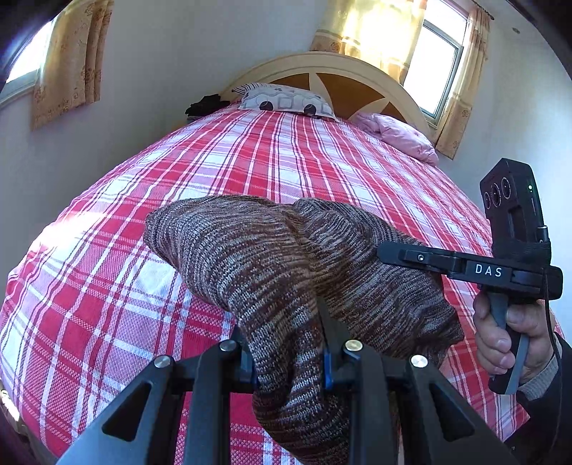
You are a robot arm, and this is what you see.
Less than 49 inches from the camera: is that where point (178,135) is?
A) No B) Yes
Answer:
B) Yes
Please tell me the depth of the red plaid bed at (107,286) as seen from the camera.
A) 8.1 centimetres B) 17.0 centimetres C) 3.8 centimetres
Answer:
B) 17.0 centimetres
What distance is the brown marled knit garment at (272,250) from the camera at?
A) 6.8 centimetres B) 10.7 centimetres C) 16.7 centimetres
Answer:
B) 10.7 centimetres
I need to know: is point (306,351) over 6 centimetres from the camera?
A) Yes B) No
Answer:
A) Yes
